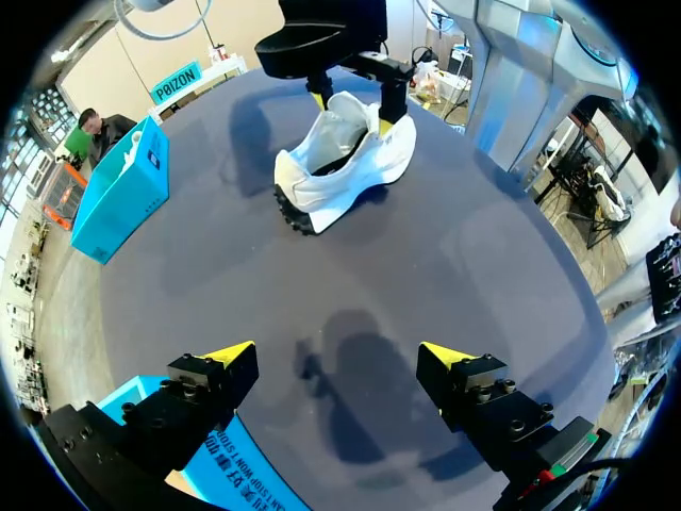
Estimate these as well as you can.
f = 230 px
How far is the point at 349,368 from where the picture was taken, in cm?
25.3 centimeters
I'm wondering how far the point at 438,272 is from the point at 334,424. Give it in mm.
244 millimeters
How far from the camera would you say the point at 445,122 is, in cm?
41.6 centimeters
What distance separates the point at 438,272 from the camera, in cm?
28.9 centimeters
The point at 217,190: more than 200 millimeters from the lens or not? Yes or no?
yes
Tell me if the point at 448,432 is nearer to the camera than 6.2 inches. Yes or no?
no
